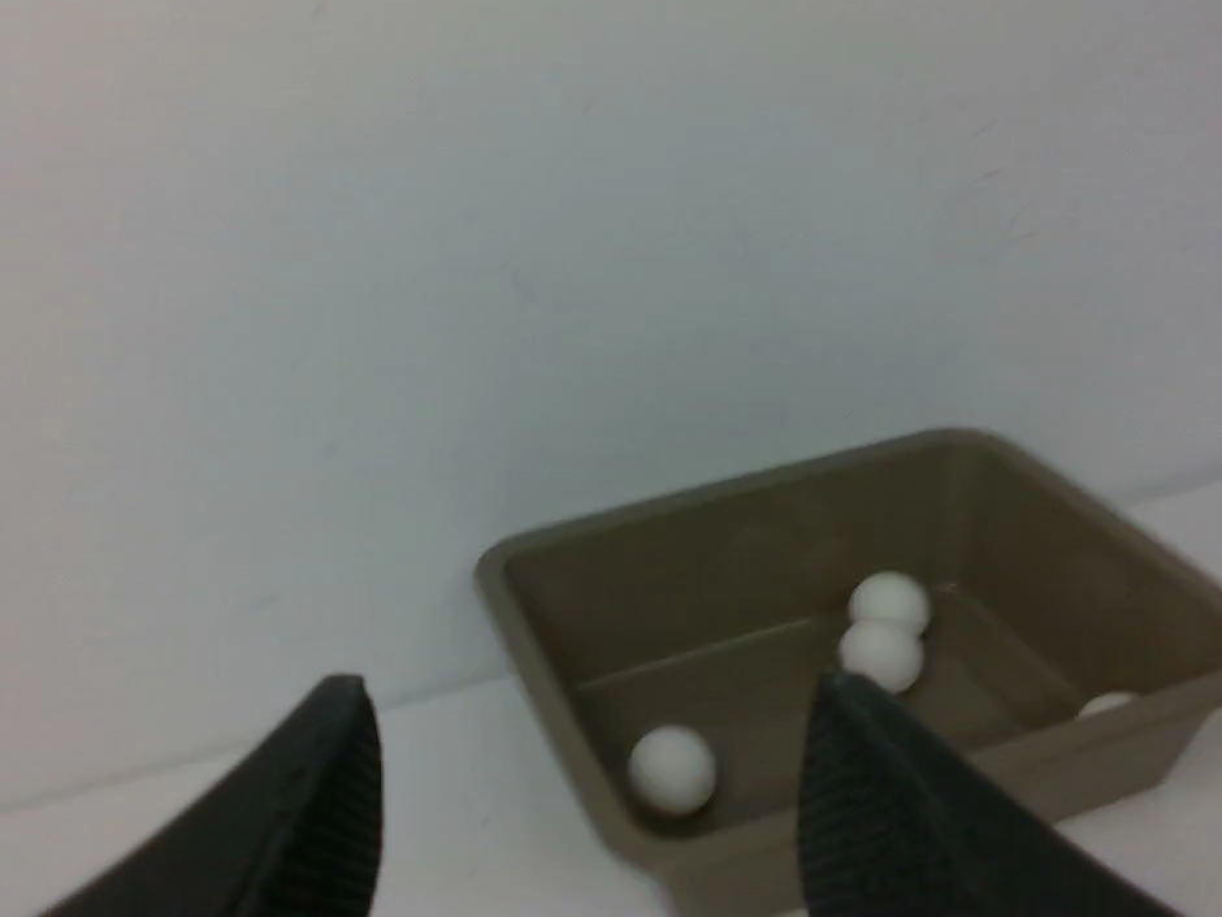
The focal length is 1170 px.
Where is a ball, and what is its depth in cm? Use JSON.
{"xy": [674, 765], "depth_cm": 53.7}
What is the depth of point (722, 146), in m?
0.535
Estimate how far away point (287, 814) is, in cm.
8.6
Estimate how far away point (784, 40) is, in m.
0.520
